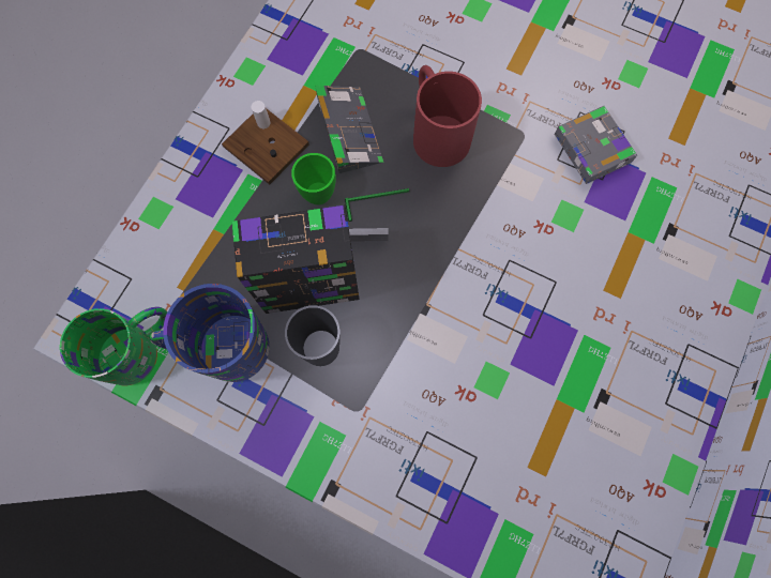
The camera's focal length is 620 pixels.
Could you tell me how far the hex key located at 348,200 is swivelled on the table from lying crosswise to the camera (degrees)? 10
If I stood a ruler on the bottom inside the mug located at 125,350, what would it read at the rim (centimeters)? 8.6
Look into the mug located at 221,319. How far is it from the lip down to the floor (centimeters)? 10.8
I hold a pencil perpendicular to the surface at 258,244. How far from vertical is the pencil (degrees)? 0
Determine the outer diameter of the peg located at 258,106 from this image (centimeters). 1.8
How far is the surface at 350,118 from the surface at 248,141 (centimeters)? 13.9
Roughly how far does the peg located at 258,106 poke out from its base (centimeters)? 3.9
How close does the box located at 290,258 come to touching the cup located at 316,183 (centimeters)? 6.4
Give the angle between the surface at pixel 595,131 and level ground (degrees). 0
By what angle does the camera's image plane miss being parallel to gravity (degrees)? 74
